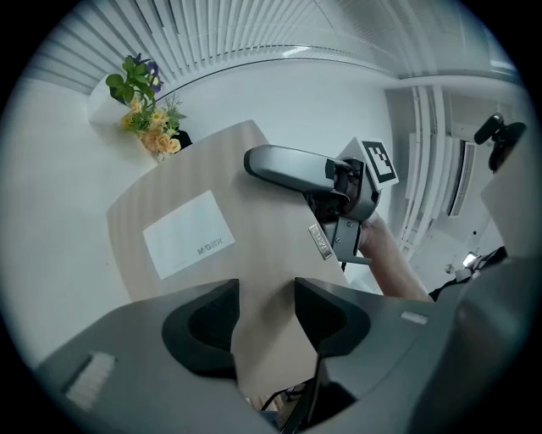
How far off is the spot at pixel (221,189) from whoever took this picture? 0.119m.
Camera distance of the spot at pixel (329,189)? 0.105m.
Which has the larger distance to the camera, the spot at pixel (229,209) or the spot at pixel (320,290)? The spot at pixel (229,209).
